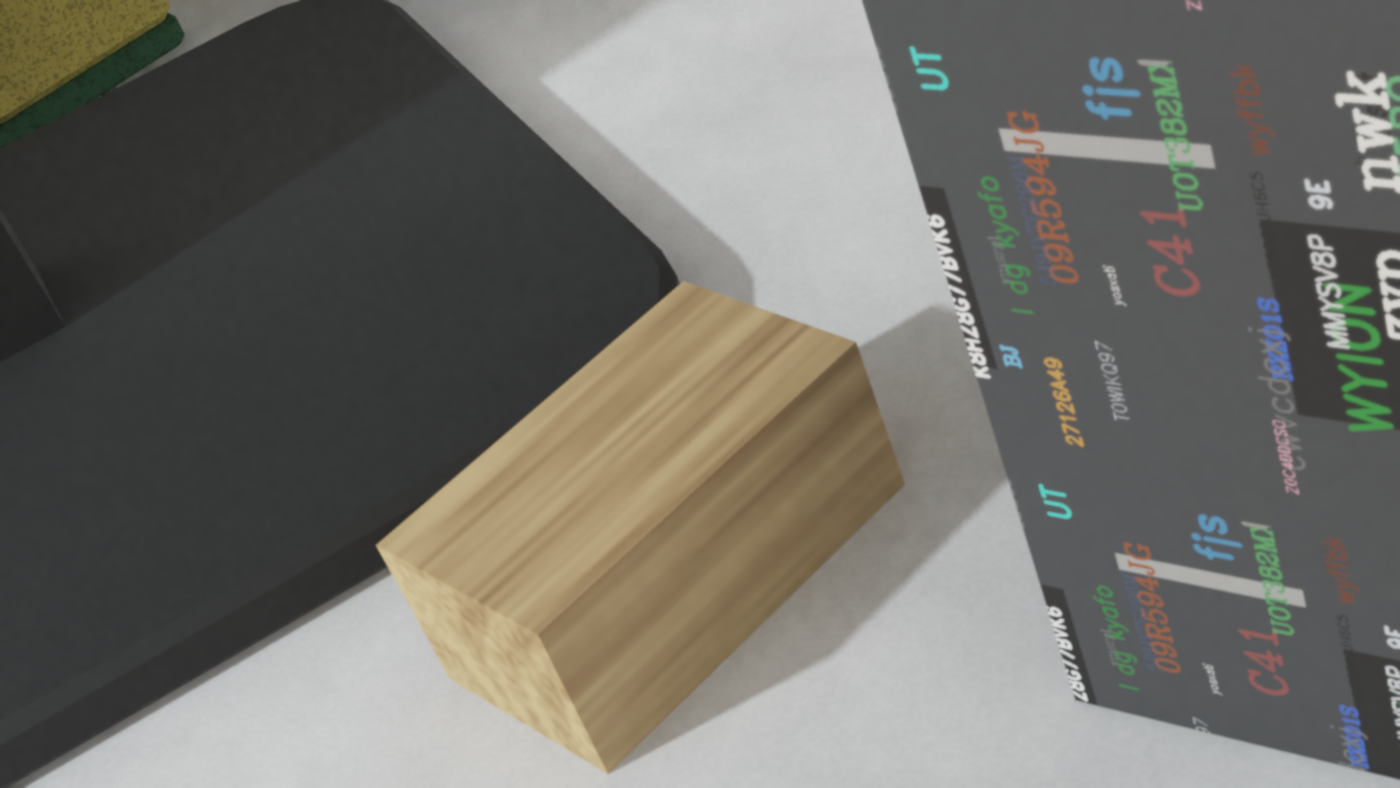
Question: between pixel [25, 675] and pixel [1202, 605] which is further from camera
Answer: Pixel [25, 675].

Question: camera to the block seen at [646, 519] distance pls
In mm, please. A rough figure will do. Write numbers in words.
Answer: Two hundred sixty millimetres.

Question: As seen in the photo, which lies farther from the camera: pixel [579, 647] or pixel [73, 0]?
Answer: Pixel [73, 0].

